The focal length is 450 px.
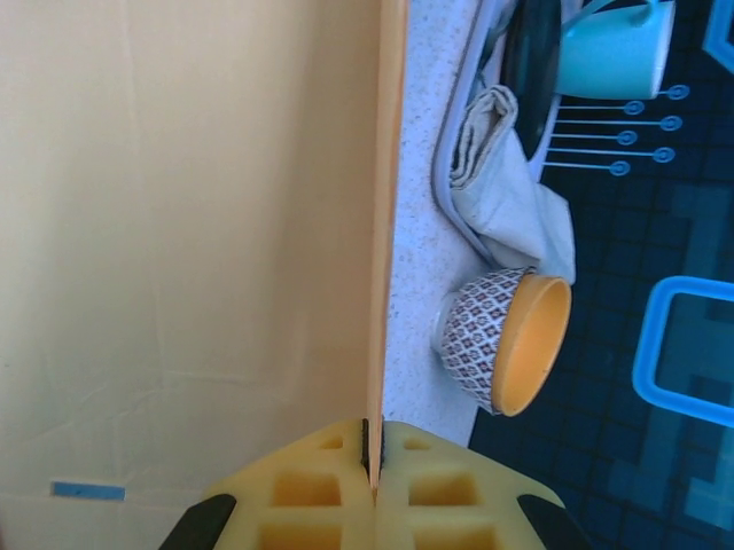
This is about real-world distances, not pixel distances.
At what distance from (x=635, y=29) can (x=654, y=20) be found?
0.045ft

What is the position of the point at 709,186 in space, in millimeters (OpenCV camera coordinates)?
(348, -96, 454)

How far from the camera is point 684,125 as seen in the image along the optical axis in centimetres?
47.7

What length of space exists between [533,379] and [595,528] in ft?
0.641

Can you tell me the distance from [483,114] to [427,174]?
5.5 centimetres

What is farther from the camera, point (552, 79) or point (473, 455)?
point (552, 79)

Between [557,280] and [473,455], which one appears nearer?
[473,455]

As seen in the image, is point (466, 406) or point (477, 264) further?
point (466, 406)

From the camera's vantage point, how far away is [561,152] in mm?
533

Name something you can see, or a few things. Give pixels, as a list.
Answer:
- raised wall (184, 228)

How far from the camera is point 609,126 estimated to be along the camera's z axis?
0.513 meters

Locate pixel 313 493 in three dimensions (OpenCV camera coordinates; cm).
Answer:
(-0.9, 3.3, 7.0)

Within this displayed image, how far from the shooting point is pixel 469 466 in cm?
7.0

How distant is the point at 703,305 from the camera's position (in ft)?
1.430

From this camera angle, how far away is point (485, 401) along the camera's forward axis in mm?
320

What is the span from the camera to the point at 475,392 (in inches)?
12.74

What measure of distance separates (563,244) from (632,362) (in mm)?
139

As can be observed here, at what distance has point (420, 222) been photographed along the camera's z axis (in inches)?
12.06
